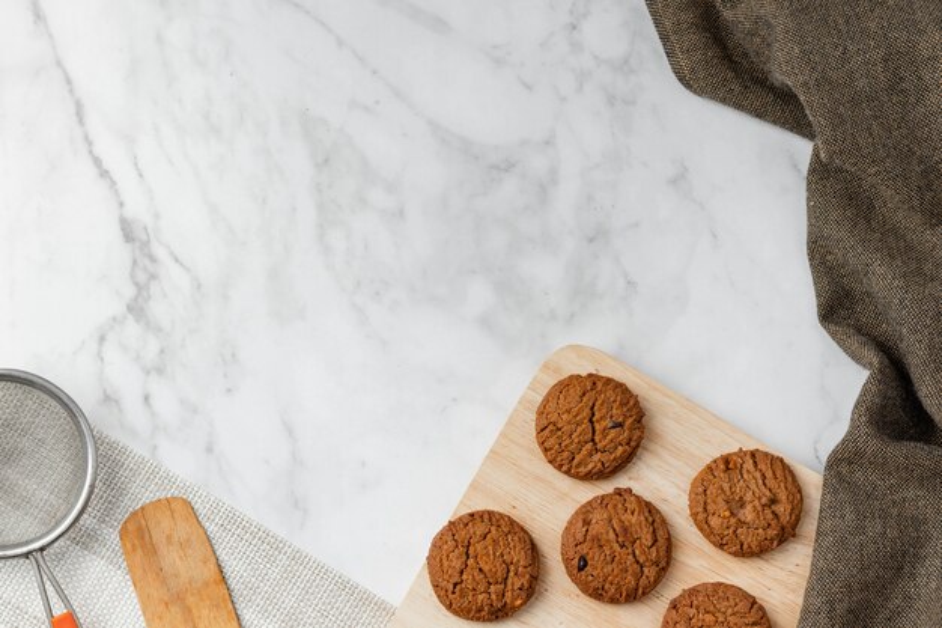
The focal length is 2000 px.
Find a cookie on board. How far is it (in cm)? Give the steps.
Pixel: (747, 502)
Edges: (688, 503), (801, 502)
Size in pixels = sqrt((801 - 688)^2 + (503 - 502)^2) = 113 px
Physical size: about 5.9 cm
Distance from the camera = focal length * physical size / size in pixels = 2000 * 5.9 / 113 = 104.4 cm
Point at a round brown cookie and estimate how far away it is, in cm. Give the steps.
Pixel: (616, 547)
Edges: (601, 600), (631, 490)
Size in pixels = sqrt((631 - 601)^2 + (600 - 490)^2) = 114 px
Physical size: about 6.0 cm
Distance from the camera = focal length * physical size / size in pixels = 2000 * 6.0 / 114 = 105.3 cm
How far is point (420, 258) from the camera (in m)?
1.112
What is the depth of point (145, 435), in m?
1.117
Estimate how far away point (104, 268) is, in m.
1.130
